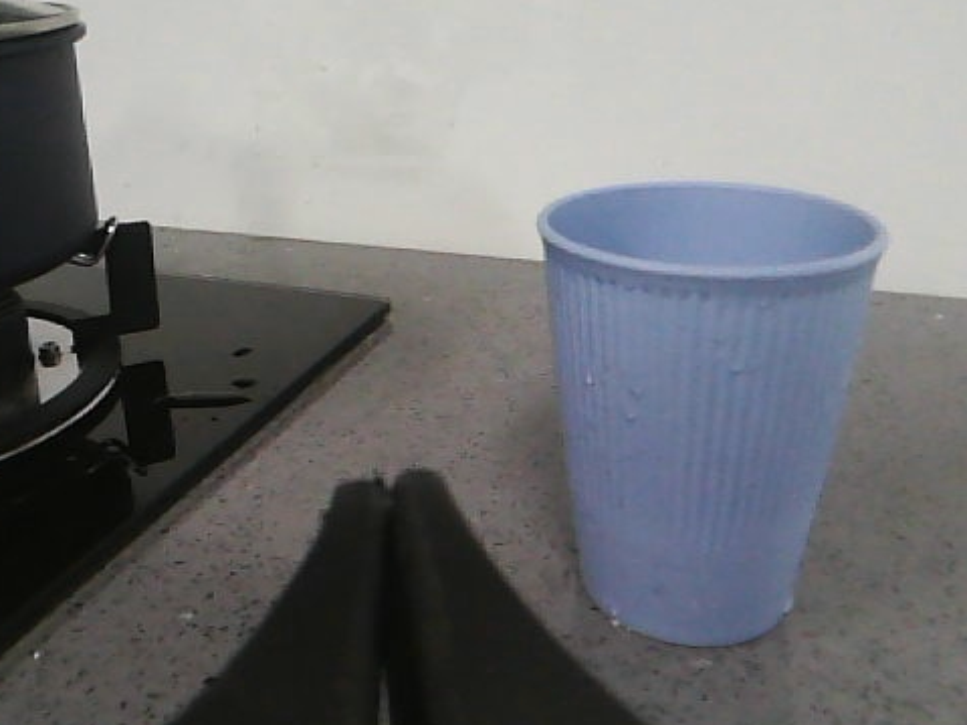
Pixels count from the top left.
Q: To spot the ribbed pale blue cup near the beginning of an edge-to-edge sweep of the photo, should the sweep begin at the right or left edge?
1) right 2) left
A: 1
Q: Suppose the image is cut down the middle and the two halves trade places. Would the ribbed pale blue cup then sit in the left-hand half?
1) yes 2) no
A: 1
